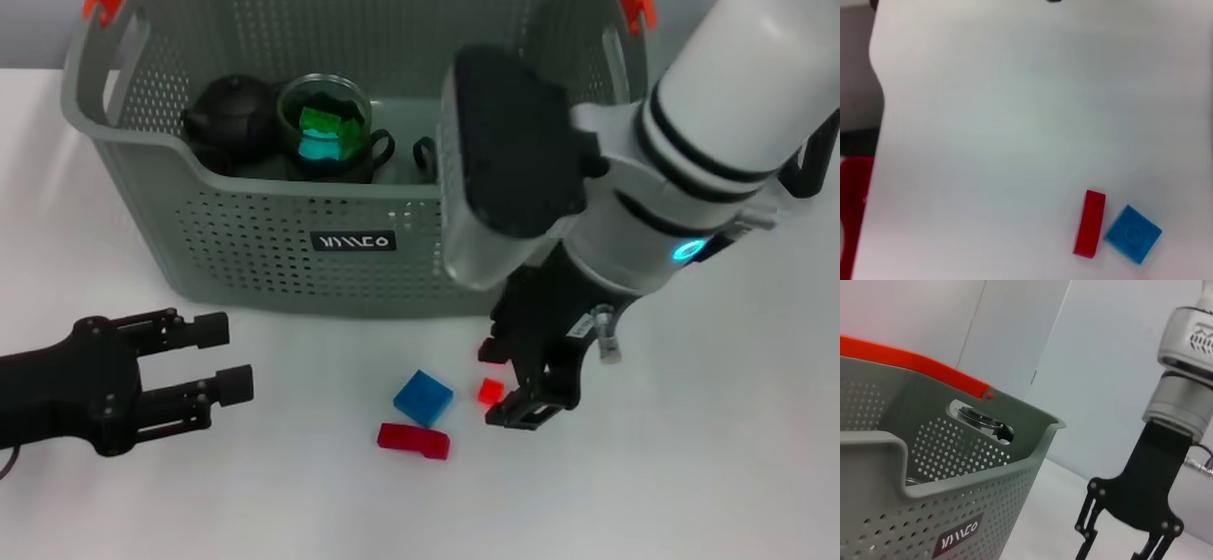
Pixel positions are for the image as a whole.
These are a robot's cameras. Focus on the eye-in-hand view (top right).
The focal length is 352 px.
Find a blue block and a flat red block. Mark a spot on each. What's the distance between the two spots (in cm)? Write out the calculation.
Blue block: pixel (1132, 234), depth ≈ 27.7 cm
Flat red block: pixel (1090, 223), depth ≈ 27.8 cm
Offset in the image plane ≈ 3.4 cm
Depth offset = 27.8 - 27.7 = 0.1 cm
Straight-line distance = sqrt(offset in the image plane^2 + depth offset^2) = sqrt(3.4^2 + 0.1^2) = 3.4 cm
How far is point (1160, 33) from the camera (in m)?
0.33
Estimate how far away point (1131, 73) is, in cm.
32.2
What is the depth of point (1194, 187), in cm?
29.0
